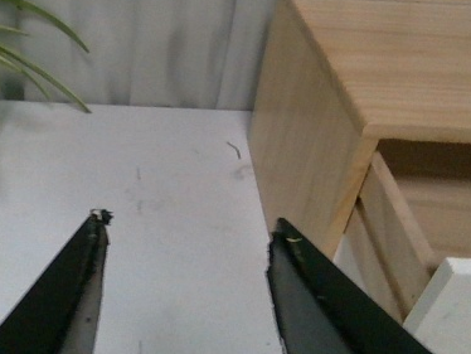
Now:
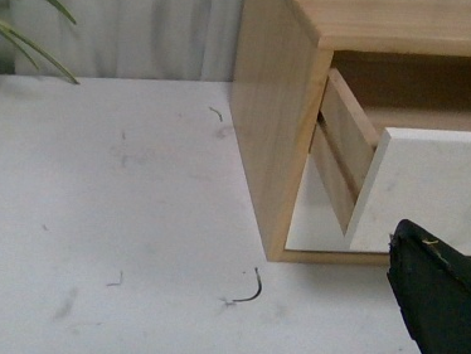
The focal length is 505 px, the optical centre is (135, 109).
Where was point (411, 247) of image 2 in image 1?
on the gripper
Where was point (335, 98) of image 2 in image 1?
[379, 191]
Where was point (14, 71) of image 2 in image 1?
[23, 97]
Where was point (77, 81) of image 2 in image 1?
[88, 109]
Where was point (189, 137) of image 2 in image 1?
[206, 178]
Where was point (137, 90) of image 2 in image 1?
[151, 119]
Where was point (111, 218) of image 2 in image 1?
[128, 275]
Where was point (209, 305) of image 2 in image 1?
out of view
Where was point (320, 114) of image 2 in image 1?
[359, 198]
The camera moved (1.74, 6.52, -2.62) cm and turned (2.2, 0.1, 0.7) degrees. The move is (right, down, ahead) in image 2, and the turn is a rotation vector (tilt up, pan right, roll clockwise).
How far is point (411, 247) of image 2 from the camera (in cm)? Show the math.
Same point in image 1: it moves with the camera, so can't triangulate
Depth by eye ≈ 9.2 cm
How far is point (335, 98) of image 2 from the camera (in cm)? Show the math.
Same point in image 1: (379, 191)
Lens distortion: small
With the camera's turn undone = (379, 191) rotated by (-2.2, -0.1, -0.7) degrees = (381, 208)
Shift in y = 208 - 98 = 110 px
Pixels from centre = 208 - 109 = 99 px
Depth = (focal length * move down - pixels from centre * move ahead) / shift = (505 * 6.52 - 99 * (-2.62)) / 110 = (3292.6 - (-259.38)) / 110 = 3551.98 / 110 = 32.3 cm
